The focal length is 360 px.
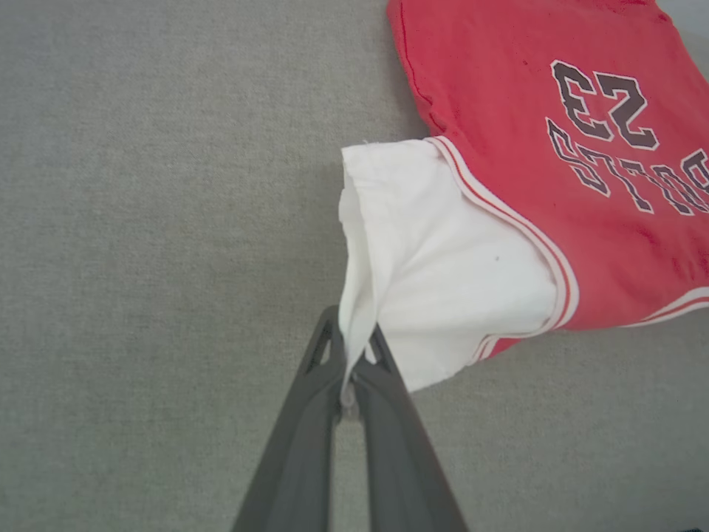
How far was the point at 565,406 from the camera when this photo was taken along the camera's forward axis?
0.241 meters

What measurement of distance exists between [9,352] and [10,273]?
4.4 centimetres

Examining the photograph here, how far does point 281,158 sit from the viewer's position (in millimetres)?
240

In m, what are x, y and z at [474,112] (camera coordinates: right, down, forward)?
(0.084, -0.107, 0.248)

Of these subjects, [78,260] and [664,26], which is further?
[664,26]

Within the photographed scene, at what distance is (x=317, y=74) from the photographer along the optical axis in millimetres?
261

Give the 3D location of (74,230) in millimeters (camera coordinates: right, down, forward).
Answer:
(-164, -20, 207)

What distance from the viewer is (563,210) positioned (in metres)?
0.229

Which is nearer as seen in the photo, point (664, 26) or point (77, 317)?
point (77, 317)

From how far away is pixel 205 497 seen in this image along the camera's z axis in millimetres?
188

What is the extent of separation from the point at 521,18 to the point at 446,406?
0.317m

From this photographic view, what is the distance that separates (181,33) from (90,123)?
9.2 cm

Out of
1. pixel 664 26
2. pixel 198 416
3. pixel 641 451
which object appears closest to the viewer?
pixel 198 416

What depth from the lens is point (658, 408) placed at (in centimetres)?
25.0

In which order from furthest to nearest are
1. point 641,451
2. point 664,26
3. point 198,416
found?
point 664,26
point 641,451
point 198,416

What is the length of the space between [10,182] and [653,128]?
1.528ft

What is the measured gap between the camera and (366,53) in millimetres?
273

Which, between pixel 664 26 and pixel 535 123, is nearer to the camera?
pixel 535 123

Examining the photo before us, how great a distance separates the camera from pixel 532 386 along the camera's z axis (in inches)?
9.48

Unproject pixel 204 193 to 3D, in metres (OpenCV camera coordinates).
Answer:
(-0.094, -0.045, 0.225)

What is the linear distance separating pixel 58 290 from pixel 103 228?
0.041m

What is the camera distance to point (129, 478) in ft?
0.601

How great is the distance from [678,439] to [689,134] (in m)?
0.242
